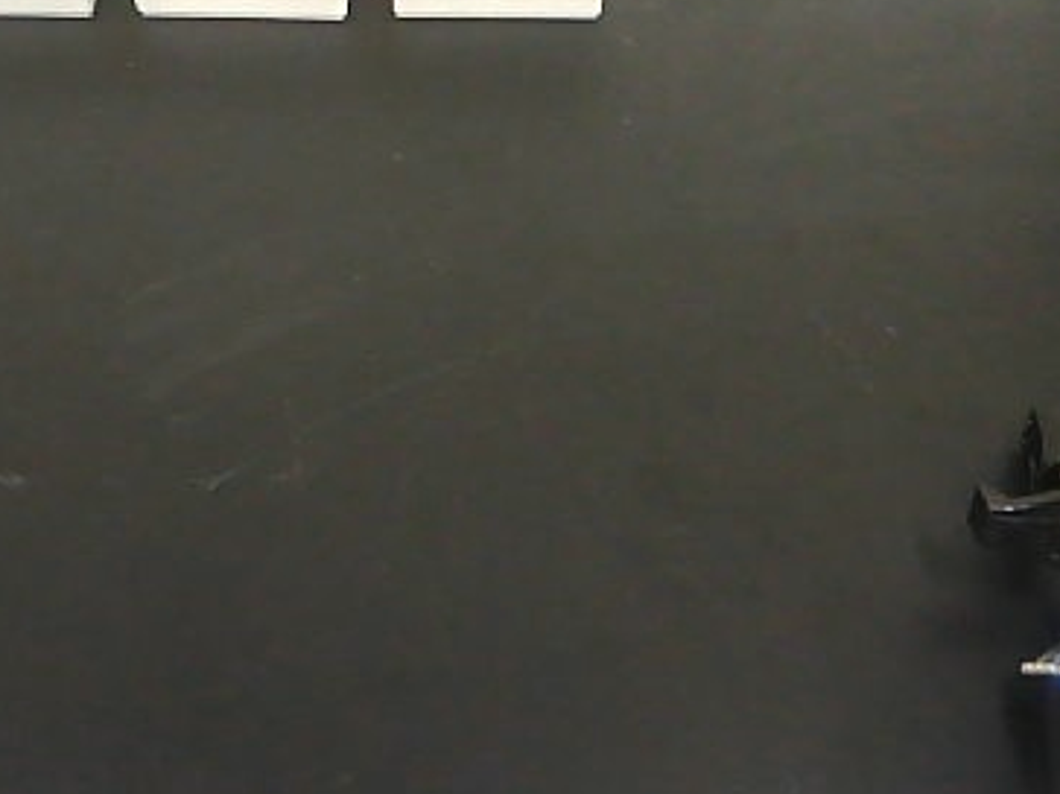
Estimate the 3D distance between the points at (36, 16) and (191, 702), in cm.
51.7
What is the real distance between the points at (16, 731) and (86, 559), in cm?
8.3
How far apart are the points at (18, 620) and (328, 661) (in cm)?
13.9
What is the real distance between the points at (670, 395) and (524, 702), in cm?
18.4
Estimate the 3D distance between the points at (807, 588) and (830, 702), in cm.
5.7
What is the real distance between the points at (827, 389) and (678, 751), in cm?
21.8
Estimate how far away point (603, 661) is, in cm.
60.3
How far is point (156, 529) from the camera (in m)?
0.646
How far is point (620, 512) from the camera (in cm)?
66.0
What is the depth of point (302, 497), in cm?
65.8
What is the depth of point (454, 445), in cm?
68.1
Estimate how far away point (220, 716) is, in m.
0.588
